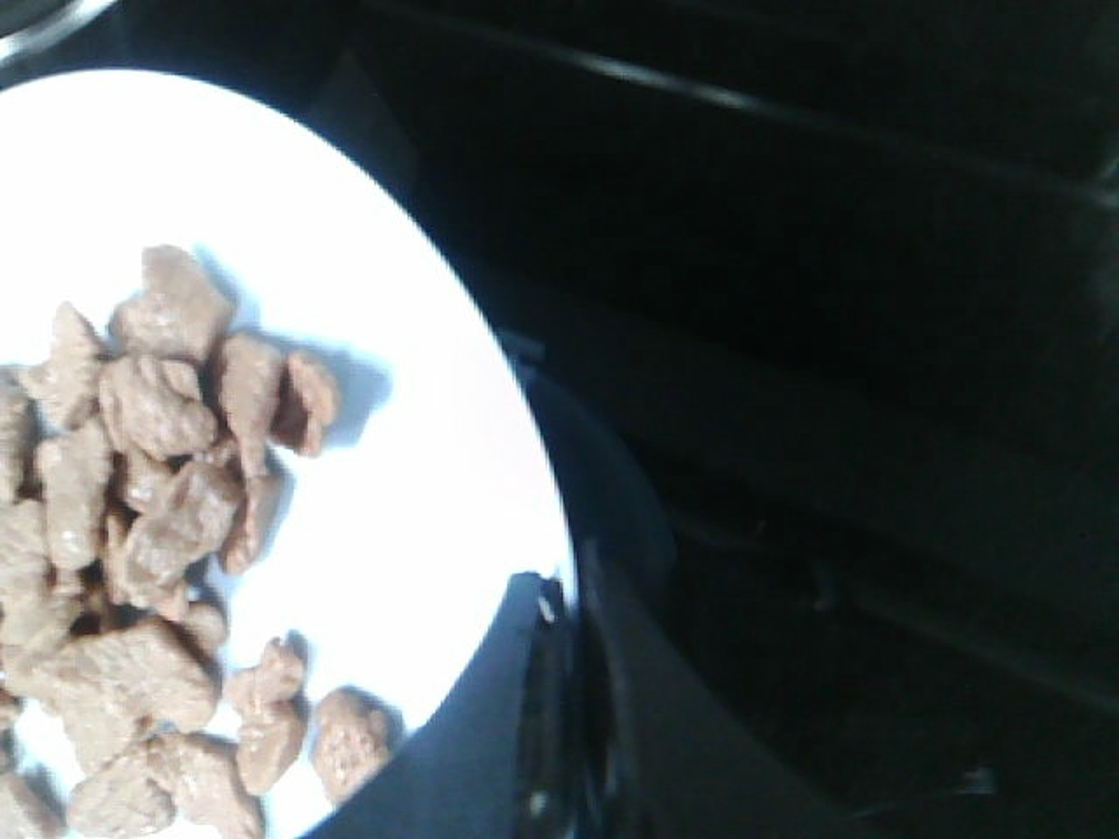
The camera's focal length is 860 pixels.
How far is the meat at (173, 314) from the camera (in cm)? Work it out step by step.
True size: about 1.7 cm
Edge pixels: (154, 354), (197, 264)
Apparent size = sqrt((197 - 154)^2 + (354 - 264)^2) = 100 px
Depth = focal length * true size / apparent size = 860 * 1.7 / 100 = 14.6 cm
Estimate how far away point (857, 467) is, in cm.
18.4
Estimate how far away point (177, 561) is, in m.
0.149
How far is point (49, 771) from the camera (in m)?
0.156
